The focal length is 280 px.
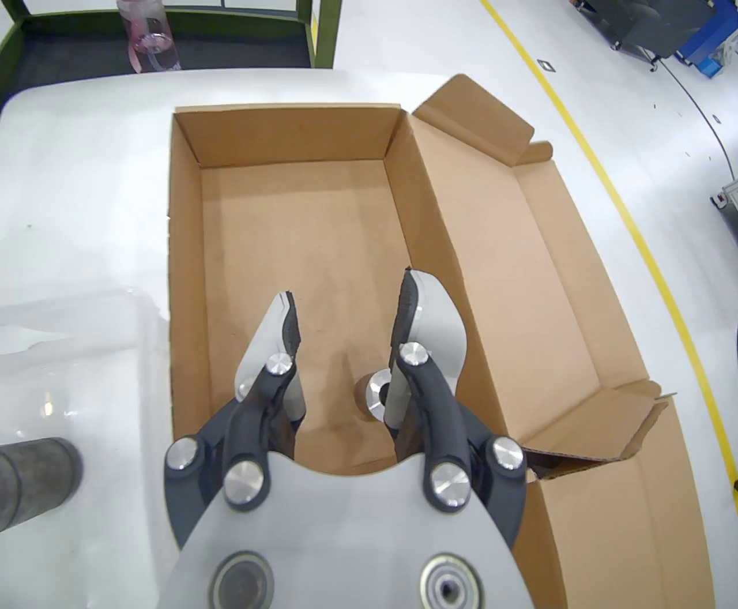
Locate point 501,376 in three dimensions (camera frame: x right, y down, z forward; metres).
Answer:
(0.107, 0.061, 0.202)

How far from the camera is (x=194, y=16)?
56.6 centimetres

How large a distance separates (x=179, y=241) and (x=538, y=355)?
311mm

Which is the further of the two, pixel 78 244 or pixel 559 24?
pixel 559 24

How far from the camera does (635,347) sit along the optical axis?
30.5 cm

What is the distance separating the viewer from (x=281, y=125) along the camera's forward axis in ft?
0.85

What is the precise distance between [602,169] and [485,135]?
5.598 ft

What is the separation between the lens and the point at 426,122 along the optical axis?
0.28m

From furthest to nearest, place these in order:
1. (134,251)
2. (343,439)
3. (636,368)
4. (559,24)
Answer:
1. (559,24)
2. (636,368)
3. (134,251)
4. (343,439)

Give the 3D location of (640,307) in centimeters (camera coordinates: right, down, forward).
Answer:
(129.0, 5.0, 115.8)

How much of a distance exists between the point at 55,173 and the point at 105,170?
0.05m

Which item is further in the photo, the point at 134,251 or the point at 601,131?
the point at 601,131

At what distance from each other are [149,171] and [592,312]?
0.53 metres

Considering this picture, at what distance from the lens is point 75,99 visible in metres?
0.29

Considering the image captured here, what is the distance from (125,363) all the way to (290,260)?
0.535 feet

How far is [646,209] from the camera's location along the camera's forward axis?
1400 mm

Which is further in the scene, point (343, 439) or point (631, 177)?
point (631, 177)

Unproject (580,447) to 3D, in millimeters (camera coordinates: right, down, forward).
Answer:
(150, 102, 174)

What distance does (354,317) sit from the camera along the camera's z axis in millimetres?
263

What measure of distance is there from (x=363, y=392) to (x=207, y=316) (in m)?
0.15

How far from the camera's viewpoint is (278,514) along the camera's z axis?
53 mm

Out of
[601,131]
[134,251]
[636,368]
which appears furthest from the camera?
[601,131]

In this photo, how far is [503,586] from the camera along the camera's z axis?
0.04m
